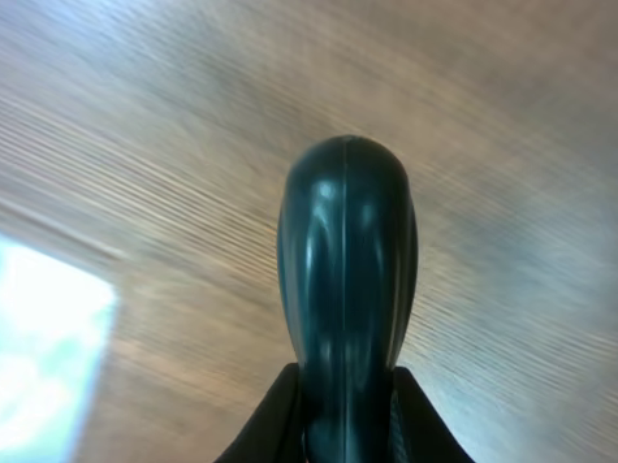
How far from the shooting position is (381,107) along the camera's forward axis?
13.8cm

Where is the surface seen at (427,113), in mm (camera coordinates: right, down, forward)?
(39, -39, 136)

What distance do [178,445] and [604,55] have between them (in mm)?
222

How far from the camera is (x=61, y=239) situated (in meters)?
0.17

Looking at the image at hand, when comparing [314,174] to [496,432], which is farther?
[496,432]

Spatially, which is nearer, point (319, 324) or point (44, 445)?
point (319, 324)

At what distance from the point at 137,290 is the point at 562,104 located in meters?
0.17

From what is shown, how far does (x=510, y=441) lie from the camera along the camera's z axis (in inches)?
6.71

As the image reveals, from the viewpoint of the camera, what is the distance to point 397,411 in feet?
0.22

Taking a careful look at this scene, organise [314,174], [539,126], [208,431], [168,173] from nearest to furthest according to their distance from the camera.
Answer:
1. [314,174]
2. [539,126]
3. [168,173]
4. [208,431]

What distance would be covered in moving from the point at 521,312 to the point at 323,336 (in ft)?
0.37

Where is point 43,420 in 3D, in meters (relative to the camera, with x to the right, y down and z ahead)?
(-0.116, 0.083, 0.195)

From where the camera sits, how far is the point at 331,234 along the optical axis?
71 mm

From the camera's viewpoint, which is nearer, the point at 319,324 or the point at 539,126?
the point at 319,324

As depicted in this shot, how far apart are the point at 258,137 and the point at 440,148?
0.203ft

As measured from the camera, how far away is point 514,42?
0.13 meters

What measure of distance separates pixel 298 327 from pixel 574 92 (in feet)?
0.39

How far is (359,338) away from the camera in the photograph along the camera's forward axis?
0.07 m

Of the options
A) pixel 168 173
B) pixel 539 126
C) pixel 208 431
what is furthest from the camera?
pixel 208 431

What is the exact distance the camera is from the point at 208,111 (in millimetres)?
145

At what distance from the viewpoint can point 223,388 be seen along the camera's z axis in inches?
7.04

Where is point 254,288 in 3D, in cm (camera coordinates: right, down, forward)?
(-2.0, 2.1, 16.3)

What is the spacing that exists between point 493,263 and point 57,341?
0.577 ft
